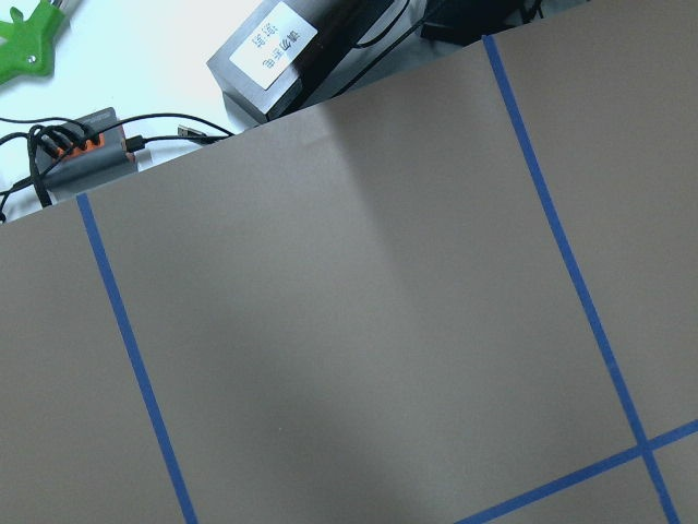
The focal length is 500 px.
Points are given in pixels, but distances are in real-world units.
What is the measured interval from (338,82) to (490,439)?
418mm

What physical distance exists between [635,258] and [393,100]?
0.946 ft

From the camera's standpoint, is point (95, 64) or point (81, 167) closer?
point (81, 167)

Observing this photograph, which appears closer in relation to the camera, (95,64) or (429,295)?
(429,295)

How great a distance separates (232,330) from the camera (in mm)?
479

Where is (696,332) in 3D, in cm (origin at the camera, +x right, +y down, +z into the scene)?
(34.2, 7.1, 49.4)

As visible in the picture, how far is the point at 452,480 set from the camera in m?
0.470

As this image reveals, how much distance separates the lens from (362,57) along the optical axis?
0.586 m

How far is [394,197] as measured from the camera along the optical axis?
1.638 feet

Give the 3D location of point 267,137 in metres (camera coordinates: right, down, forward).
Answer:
(-0.081, -0.123, 0.501)

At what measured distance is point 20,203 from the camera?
58.2 centimetres

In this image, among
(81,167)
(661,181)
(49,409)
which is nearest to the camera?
(49,409)

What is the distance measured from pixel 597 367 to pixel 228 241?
0.377m

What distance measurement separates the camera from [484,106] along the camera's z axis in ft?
1.681

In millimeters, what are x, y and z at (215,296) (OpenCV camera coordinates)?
(-128, 35, 482)

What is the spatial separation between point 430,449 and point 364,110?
13.20 inches

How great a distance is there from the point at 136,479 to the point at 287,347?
0.181 metres

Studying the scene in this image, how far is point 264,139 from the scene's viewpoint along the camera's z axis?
1.643 feet

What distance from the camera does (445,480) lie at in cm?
47.0

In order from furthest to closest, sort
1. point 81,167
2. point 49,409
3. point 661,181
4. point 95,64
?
1. point 95,64
2. point 81,167
3. point 661,181
4. point 49,409

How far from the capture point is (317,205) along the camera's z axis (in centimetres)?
49.6

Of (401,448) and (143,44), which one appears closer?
(401,448)

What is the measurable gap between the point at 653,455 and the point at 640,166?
0.932ft
